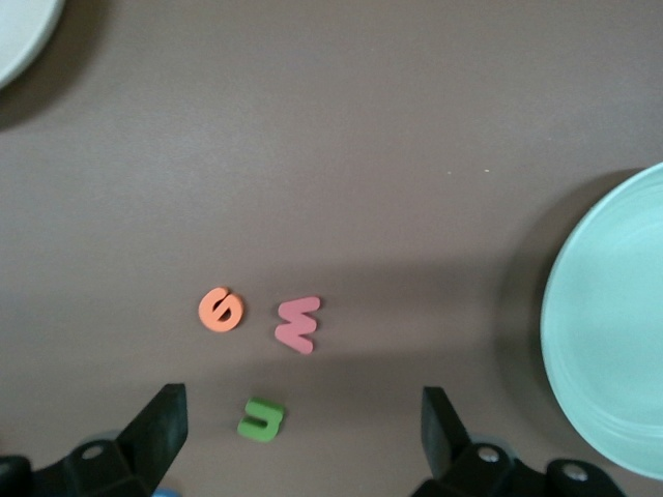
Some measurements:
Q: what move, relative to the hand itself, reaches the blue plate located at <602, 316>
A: right by 0.180 m / up by 0.008 m / forward by 0.086 m
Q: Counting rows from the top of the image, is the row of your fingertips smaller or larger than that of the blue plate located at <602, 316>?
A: larger
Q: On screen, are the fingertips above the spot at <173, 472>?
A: yes
